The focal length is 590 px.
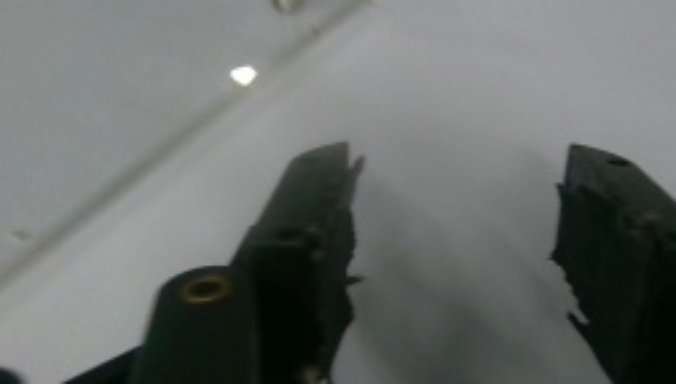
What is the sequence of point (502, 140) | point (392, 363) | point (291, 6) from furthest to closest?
point (291, 6) > point (502, 140) > point (392, 363)

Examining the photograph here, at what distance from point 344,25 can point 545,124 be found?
0.188ft

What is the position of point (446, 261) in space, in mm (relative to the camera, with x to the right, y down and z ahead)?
(22, 14, 119)

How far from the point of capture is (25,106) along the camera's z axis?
0.477 feet

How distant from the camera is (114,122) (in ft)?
0.46

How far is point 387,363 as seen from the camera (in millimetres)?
110

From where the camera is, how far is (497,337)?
0.364ft

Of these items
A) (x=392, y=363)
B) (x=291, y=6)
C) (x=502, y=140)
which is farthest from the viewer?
(x=291, y=6)

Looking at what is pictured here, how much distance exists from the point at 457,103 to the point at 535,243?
0.126 feet

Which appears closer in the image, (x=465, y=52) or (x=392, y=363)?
(x=392, y=363)

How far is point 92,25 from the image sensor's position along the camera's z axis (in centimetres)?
15.6

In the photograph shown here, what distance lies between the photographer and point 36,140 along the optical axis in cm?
14.0

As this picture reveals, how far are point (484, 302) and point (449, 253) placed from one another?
0.040 feet

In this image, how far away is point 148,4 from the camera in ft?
0.52

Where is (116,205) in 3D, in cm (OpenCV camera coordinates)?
(-4.7, 0.3, 13.1)

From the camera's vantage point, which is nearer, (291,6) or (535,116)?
(535,116)

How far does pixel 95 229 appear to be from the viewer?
0.13 meters

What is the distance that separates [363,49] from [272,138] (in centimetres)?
3.3

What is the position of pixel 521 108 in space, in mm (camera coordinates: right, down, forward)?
(44, -20, 134)

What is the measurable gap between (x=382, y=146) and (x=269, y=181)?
0.03 m

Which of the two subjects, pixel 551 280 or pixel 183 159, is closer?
pixel 551 280

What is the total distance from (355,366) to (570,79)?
0.278 ft

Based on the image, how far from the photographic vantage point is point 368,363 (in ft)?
0.36
